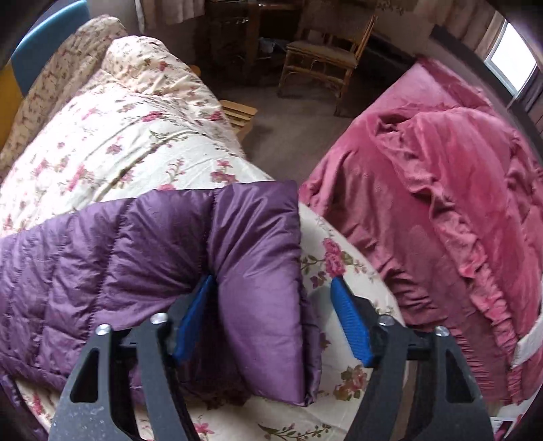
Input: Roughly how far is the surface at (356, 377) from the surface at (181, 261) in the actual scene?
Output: 139 millimetres
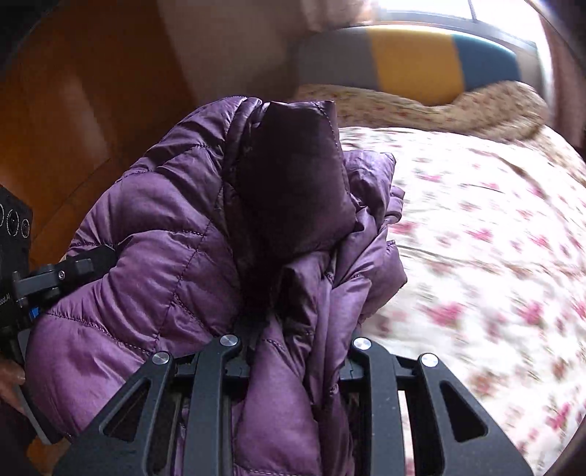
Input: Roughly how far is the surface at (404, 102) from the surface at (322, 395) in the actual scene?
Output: 960 millimetres
